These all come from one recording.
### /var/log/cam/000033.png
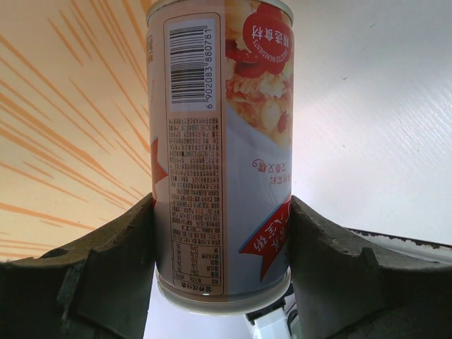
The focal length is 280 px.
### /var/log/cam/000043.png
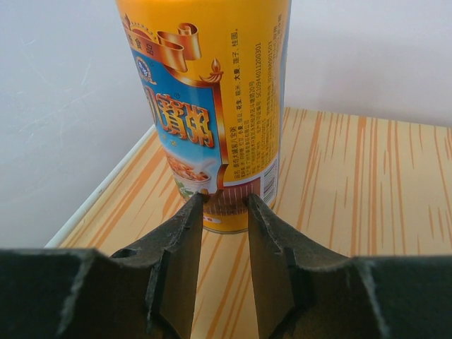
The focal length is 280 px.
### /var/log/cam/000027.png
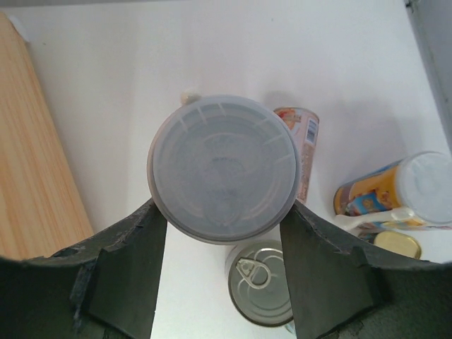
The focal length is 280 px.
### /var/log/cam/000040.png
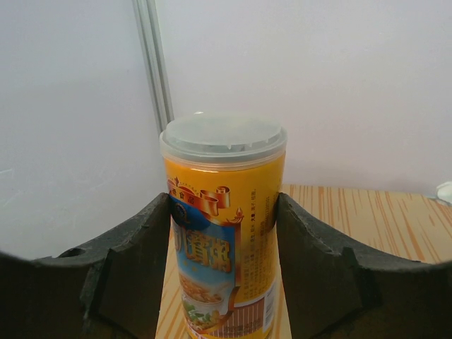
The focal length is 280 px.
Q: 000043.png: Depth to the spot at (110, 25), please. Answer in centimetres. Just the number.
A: 44.8
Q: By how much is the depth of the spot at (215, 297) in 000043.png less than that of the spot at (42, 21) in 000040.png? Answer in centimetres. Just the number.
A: 27.5
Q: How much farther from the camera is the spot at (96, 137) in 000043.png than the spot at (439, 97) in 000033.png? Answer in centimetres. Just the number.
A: 39.7
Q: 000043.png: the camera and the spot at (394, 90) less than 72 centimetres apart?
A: yep
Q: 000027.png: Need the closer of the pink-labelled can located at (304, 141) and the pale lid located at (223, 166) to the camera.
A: pale lid
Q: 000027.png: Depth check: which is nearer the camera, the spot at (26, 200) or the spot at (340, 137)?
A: spot at (26, 200)
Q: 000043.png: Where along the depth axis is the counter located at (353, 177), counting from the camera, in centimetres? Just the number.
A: 18.5
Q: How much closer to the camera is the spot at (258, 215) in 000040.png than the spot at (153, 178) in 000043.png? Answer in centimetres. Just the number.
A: 7.2
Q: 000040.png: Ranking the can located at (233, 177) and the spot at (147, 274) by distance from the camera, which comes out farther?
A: can located at (233, 177)
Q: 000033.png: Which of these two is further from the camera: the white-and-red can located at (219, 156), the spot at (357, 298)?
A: white-and-red can located at (219, 156)
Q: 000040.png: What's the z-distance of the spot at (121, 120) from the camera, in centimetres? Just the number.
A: 56.9
